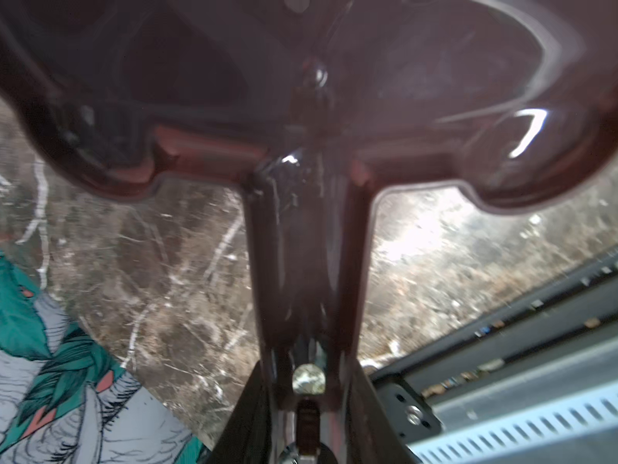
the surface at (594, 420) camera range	21 cm
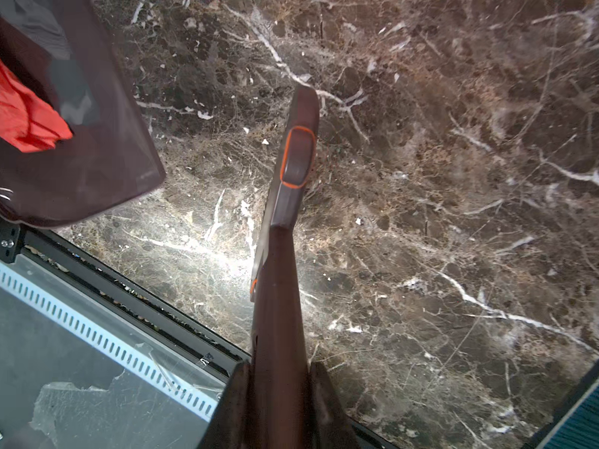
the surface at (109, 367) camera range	37 cm
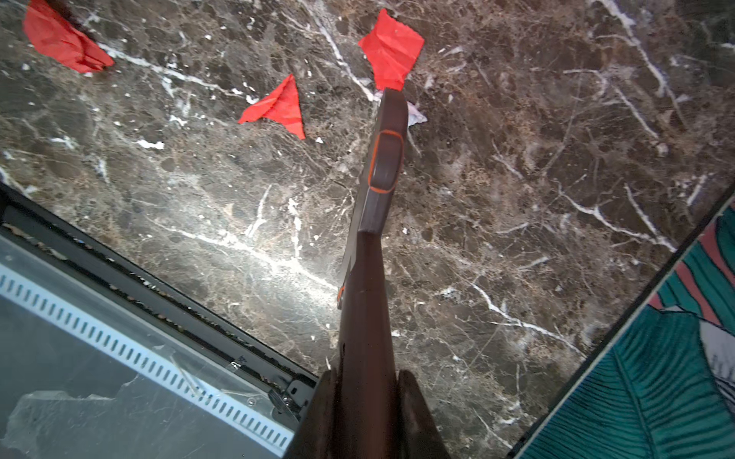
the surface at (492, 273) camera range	34 cm
